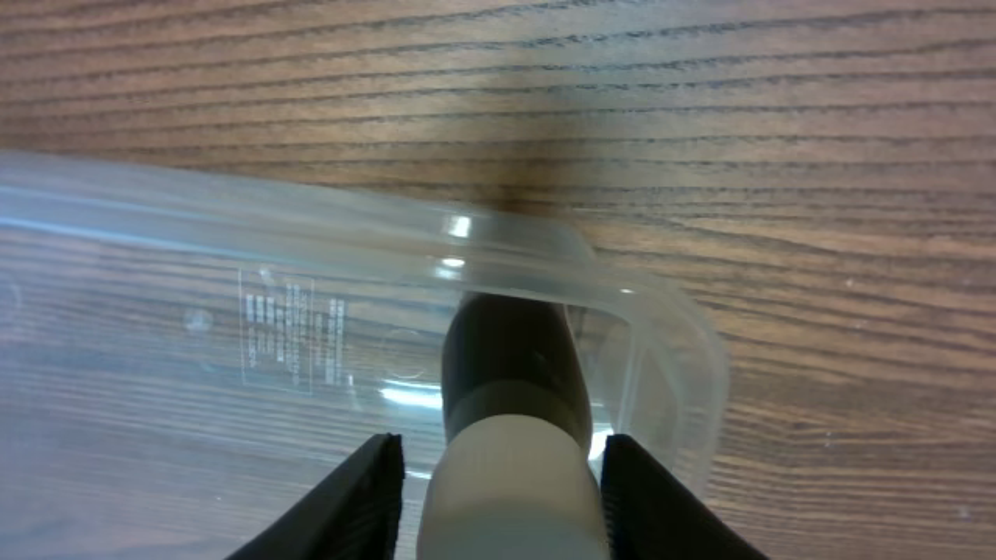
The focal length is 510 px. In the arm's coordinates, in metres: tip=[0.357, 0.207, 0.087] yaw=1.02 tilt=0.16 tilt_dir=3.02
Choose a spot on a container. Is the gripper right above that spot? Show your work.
Container: at (229, 304)
Spot straight below the gripper: (512, 301)
Gap right in the picture ≈ -0.110 m
Gap up in the picture ≈ -0.006 m
Picture right, in the arm's axes = (cos(yaw), sin(yaw)) = (cos(1.02), sin(1.02)) = (0.523, 0.852)
Picture up, in the arm's axes = (-sin(yaw), cos(yaw)) = (-0.852, 0.523)
Move = gap right * picture right + gap up * picture up = -0.110 * (0.523, 0.852) + (-0.006) * (-0.852, 0.523) = (-0.052, -0.097) m
Target = tip + move = (0.357, 0.207) + (-0.052, -0.097) = (0.305, 0.110) m
Distance to move = sqrt((-0.052)^2 + (-0.097)^2) = 0.110 m
Lined up (within 0.02 m)? 0.110 >= 0.02, so no
